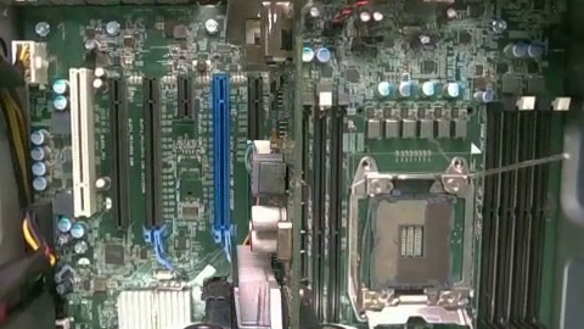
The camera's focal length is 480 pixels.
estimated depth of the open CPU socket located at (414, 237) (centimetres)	29.2
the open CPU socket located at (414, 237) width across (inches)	3.1
